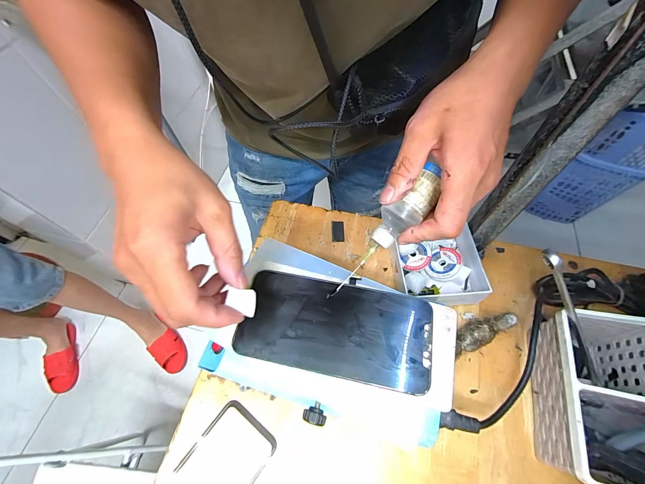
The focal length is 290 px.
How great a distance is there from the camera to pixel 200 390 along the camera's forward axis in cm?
34.2

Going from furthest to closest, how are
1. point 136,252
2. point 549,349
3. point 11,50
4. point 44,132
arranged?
point 44,132 → point 11,50 → point 549,349 → point 136,252

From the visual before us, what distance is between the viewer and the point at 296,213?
46.4 centimetres

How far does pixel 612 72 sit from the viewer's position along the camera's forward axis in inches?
7.58

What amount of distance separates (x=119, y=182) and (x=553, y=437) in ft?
1.422

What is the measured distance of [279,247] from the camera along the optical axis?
0.282 metres

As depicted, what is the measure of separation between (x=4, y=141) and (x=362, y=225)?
2.595ft

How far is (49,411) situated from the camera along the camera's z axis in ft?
2.993

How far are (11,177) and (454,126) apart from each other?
2.930 feet

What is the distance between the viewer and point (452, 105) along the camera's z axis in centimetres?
21.1

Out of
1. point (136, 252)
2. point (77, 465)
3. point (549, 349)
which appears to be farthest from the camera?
point (77, 465)

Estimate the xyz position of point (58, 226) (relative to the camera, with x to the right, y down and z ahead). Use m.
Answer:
(-0.691, -0.041, 0.749)

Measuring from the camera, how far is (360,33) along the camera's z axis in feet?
0.770

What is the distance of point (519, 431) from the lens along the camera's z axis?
306 mm

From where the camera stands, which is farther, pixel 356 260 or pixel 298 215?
pixel 298 215

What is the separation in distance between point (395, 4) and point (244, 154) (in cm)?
35.1

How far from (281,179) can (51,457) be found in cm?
62.0

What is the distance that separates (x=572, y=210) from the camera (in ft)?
3.966

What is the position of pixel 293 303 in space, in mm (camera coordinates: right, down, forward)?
(-25, 53, 249)

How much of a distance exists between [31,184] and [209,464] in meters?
0.768

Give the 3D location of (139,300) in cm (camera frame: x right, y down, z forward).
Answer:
(-76.8, 24.7, 120.2)

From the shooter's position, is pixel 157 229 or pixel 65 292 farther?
pixel 65 292

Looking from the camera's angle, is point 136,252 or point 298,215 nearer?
point 136,252
